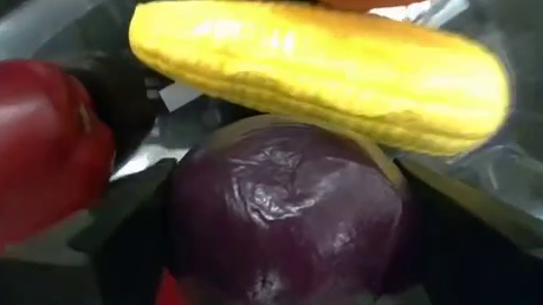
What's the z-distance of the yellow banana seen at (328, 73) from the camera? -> The depth of the yellow banana seen at (328, 73) is 10.9 cm.
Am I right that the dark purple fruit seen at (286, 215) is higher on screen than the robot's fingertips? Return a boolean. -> False.
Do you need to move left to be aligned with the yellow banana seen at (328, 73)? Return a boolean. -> false
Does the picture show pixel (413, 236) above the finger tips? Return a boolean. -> False.
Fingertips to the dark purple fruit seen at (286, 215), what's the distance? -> The dark purple fruit seen at (286, 215) is located 3.6 cm from the end effector's fingertips.
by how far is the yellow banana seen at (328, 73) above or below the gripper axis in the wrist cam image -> In the gripper's frame, the yellow banana seen at (328, 73)'s up/down displacement from the approach line is 2.8 cm up.
